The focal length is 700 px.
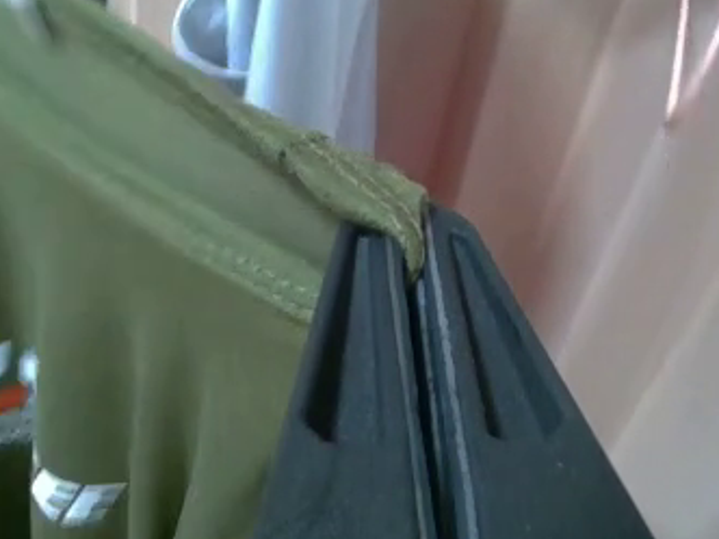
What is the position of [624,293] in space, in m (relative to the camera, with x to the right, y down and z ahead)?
(0.268, 0.024, 0.717)

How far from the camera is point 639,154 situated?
2.140ft

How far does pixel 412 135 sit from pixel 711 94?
29.6 centimetres

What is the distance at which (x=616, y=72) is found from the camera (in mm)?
633

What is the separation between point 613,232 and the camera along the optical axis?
696mm

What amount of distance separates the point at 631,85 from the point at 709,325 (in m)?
0.243

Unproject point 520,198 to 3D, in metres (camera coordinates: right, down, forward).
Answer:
(0.168, -0.074, 0.735)

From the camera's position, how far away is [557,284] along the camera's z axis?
0.753 metres

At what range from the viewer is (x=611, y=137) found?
2.163ft

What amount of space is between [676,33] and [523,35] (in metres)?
0.134

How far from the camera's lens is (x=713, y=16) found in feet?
1.886

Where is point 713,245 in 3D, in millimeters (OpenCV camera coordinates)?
(325, -22, 650)

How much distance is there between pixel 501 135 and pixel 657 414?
1.108ft

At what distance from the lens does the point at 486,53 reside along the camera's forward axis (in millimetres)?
687

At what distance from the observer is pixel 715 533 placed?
0.771m

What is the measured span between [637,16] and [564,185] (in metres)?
0.171

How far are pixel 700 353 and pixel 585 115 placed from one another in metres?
0.261

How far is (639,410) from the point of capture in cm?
75.9
